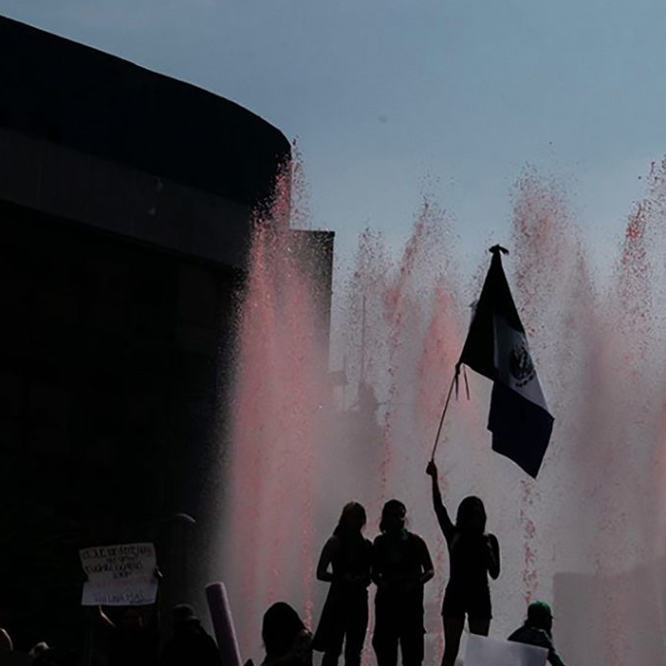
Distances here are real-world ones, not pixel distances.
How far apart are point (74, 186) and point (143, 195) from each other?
2458mm

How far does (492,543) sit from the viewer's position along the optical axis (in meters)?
14.7

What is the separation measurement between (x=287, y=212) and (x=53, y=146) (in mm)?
8868

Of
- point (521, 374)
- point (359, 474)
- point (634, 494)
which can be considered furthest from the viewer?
point (359, 474)

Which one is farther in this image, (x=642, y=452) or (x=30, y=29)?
(x=30, y=29)

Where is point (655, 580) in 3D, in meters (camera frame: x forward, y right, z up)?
(34.51, 5.15, -3.96)

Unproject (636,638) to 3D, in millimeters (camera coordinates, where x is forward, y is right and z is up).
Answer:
(39674, 5564, -5600)

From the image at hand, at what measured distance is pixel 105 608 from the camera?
2788cm

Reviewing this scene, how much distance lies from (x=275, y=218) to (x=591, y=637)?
2206 centimetres

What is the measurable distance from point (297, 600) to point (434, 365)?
13.3m

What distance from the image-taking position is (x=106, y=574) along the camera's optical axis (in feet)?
45.2

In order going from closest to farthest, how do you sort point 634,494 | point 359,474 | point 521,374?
point 521,374 < point 634,494 < point 359,474

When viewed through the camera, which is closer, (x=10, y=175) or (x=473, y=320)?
(x=473, y=320)

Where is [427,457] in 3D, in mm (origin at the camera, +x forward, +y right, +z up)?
(39788, 1735, -2290)

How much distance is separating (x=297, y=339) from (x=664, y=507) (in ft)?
62.5

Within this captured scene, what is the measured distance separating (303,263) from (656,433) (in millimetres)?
20809

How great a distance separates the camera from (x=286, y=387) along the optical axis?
48783mm

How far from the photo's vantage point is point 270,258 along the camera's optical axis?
5449 cm

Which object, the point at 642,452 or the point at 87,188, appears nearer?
the point at 642,452

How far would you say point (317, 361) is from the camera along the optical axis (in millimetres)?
51407

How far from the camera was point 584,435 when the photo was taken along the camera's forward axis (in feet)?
110

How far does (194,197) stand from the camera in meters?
52.3

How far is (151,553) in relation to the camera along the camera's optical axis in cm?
1362
